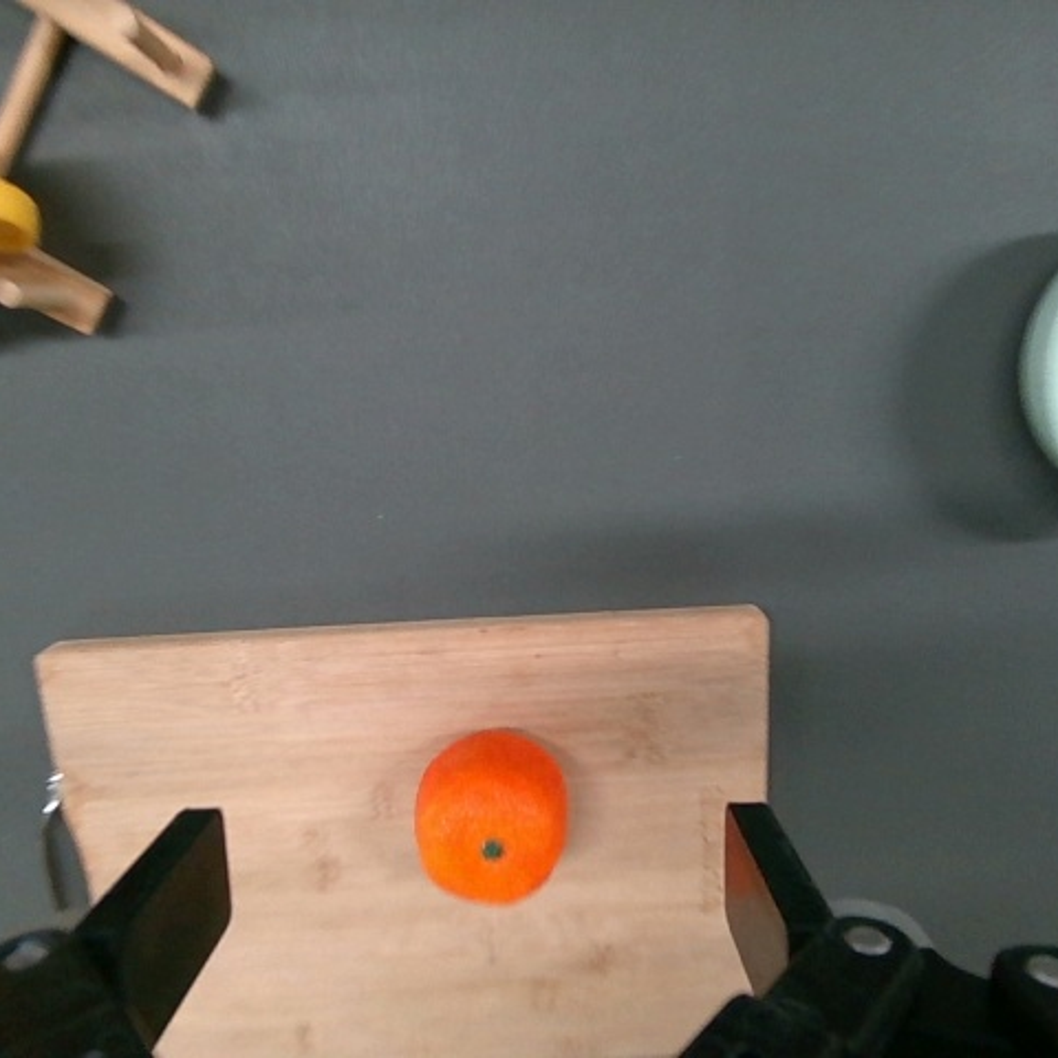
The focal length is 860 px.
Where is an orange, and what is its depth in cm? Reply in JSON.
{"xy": [490, 805], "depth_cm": 34.8}
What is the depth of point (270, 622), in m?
0.40
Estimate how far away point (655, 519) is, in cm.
38.9
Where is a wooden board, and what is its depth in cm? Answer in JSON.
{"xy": [309, 728], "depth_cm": 39.3}
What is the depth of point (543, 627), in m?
0.39
